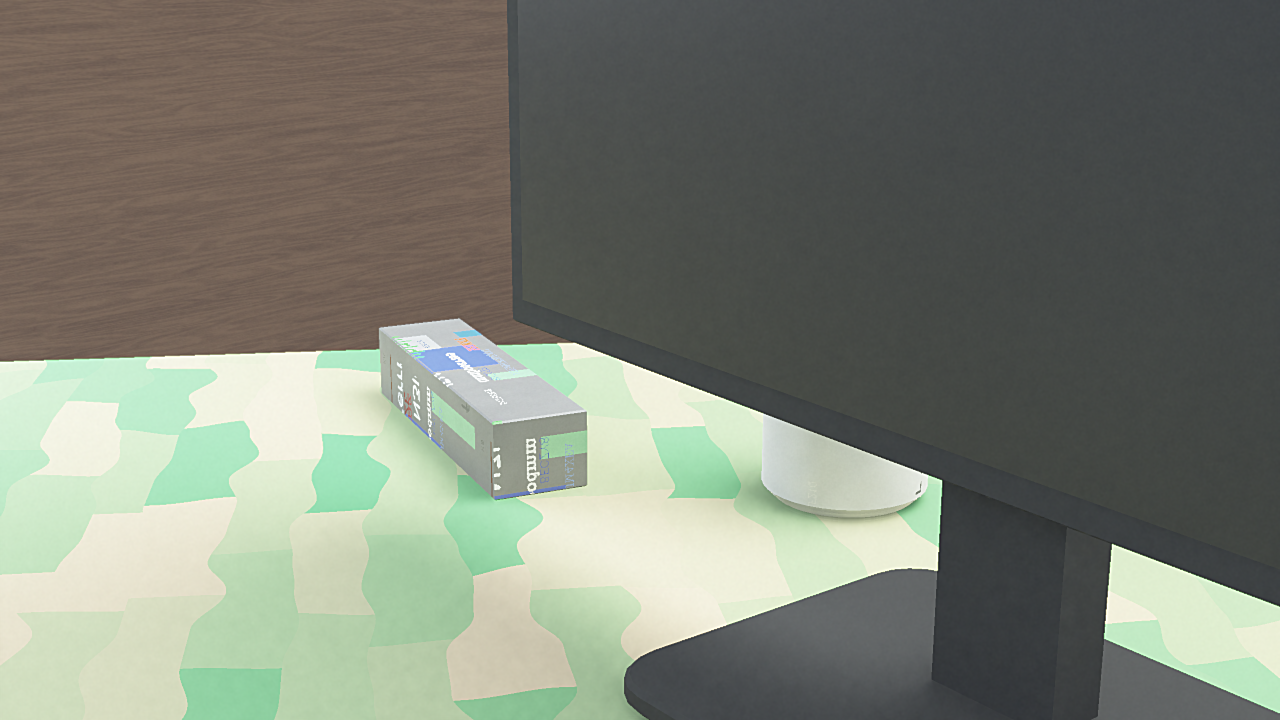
Is it the spot at (1076, 150) or the box at (484, 408) that's closer to the camera?
[A] the spot at (1076, 150) [B] the box at (484, 408)
[A]
Distance of the spot at (824, 311) from the lens?
[A] 1.268 m [B] 0.639 m [C] 2.518 m
[B]
The spot at (984, 674) — depth?
[A] 0.621 m [B] 1.330 m
[A]
Next, the distance between the spot at (451, 26) and the spot at (397, 640).
[A] 2.948 m [B] 5.843 m [C] 1.487 m
[A]
What distance is there between the spot at (984, 674) and the box at (484, 408)?
[A] 0.602 m [B] 0.314 m
[B]
Depth-wise, how much farther is the spot at (451, 26) than the spot at (397, 640)?
[A] 1.582 m [B] 0.885 m [C] 0.495 m [D] 2.830 m
[D]
Guess how far the spot at (626, 137) is from the lens.
[A] 0.714 m [B] 0.237 m [C] 0.412 m [D] 0.137 m
[A]
